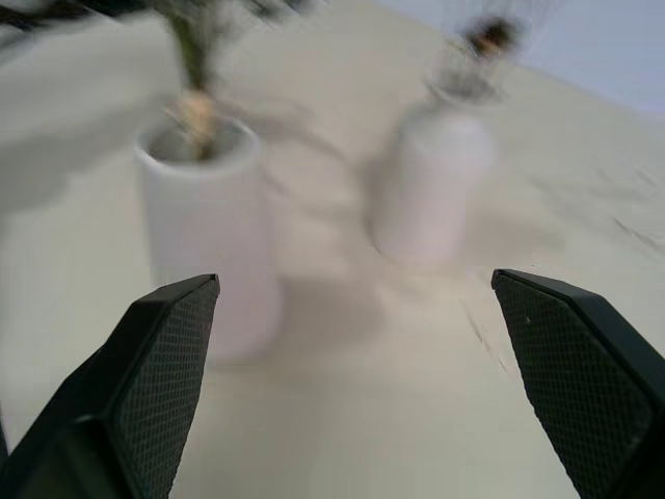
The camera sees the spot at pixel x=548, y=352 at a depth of eight centimetres.
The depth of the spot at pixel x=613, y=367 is six centimetres.
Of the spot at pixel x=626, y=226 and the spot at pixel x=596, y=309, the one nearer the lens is the spot at pixel x=596, y=309.
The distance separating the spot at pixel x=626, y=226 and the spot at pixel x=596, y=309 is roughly forty-eight centimetres.
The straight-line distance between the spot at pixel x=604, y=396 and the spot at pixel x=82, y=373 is eight centimetres.
